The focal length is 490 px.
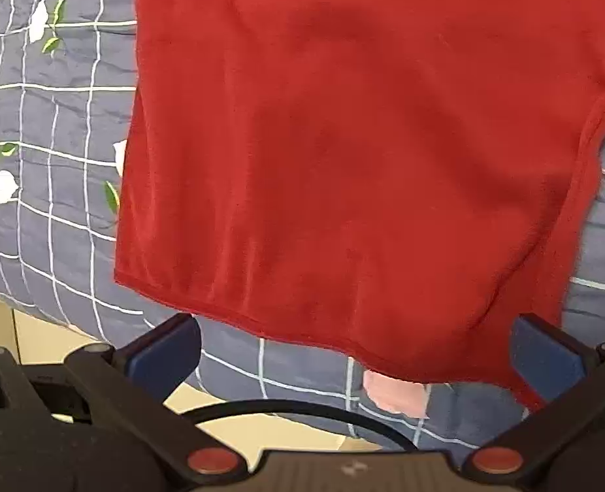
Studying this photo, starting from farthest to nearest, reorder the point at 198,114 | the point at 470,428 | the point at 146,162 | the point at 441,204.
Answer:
1. the point at 146,162
2. the point at 198,114
3. the point at 470,428
4. the point at 441,204

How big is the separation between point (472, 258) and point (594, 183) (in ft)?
0.270

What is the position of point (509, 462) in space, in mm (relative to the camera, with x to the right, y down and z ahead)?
(28, 32, 60)

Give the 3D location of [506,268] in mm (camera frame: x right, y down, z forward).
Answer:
(114, 14, 257)

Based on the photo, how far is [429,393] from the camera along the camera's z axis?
310 millimetres

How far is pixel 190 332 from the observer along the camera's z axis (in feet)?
0.430

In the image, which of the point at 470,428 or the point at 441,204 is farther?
the point at 470,428

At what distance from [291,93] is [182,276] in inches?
6.57

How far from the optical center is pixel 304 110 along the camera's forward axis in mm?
303

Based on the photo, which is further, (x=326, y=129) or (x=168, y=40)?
(x=168, y=40)

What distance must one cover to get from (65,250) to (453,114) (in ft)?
1.314

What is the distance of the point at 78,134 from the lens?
0.426m

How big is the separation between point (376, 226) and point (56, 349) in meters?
1.414

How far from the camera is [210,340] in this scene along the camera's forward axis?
39.0cm

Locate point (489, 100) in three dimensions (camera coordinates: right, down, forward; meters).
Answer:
(0.104, -0.081, 0.248)

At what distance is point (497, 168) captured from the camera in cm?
24.9

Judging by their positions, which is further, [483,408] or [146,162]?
[146,162]

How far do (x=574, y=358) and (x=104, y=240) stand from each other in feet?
1.373

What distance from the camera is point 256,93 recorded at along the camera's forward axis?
314mm

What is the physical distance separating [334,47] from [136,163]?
0.194 metres

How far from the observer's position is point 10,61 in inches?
18.74

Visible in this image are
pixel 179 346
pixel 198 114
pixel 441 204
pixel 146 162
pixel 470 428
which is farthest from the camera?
pixel 146 162

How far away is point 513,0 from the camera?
236 mm
